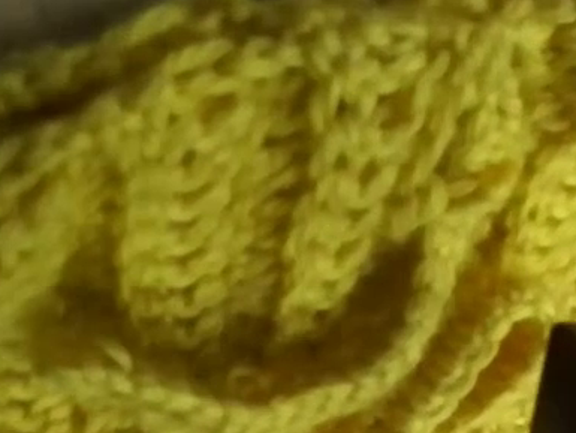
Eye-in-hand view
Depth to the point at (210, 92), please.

approximately 14.0 cm

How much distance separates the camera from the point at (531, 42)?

approximately 16.5 cm

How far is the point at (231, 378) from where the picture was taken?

approximately 16.3 cm

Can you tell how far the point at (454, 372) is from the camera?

approximately 18.1 cm

